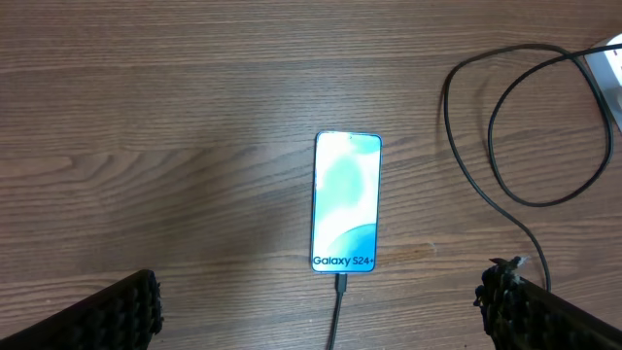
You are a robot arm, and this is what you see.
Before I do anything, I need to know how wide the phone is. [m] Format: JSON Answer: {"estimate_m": 0.076}
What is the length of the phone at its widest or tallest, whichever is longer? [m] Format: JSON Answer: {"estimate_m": 0.157}
